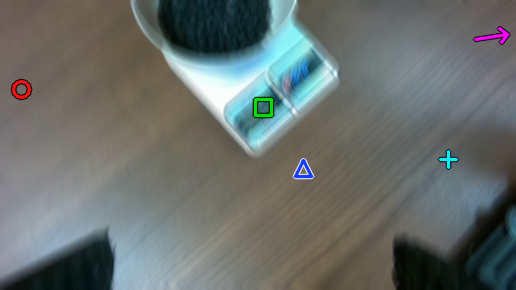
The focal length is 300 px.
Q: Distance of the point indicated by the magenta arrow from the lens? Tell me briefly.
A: 0.413 metres from the camera.
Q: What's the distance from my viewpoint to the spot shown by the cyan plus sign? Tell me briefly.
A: Somewhere near 0.382 metres.
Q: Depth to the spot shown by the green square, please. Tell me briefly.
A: Roughly 0.364 metres.
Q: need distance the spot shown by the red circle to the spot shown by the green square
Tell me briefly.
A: About 0.306 metres, straight-line.
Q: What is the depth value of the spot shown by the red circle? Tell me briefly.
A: About 0.380 metres from the camera.
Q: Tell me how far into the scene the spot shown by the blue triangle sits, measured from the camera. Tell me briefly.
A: Approximately 0.374 metres.
